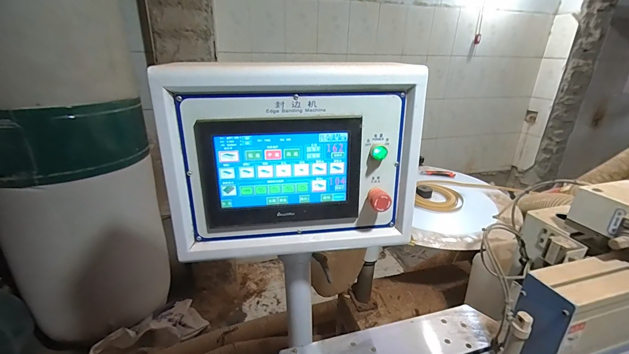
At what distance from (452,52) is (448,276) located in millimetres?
1656

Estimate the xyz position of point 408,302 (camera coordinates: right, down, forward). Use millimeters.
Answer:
(372, 493, 1196)

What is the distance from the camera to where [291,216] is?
21.71 inches

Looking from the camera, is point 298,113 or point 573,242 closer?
point 298,113

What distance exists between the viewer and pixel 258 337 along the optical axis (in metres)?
1.518

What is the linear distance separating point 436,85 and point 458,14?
0.501 m

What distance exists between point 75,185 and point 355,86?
3.701ft

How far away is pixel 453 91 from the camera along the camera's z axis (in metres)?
2.305

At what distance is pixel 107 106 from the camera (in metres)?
1.115

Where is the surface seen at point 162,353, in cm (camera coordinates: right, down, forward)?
(-67.9, 78.6, 135.3)

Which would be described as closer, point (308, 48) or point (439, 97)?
point (308, 48)

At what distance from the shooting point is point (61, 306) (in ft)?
4.343

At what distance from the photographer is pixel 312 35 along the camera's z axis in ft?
6.098

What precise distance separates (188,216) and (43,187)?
864 mm

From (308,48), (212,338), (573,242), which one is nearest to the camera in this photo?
(573,242)

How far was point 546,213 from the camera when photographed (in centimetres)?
73.6

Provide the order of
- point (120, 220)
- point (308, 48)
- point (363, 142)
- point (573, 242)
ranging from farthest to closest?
point (308, 48)
point (120, 220)
point (573, 242)
point (363, 142)

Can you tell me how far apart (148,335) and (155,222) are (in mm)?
509

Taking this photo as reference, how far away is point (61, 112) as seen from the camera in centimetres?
98.1

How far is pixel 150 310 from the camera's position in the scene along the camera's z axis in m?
1.637

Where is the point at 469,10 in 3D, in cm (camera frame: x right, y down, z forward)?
(109.0, -117.2, 213.4)

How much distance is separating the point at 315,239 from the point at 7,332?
5.142 feet
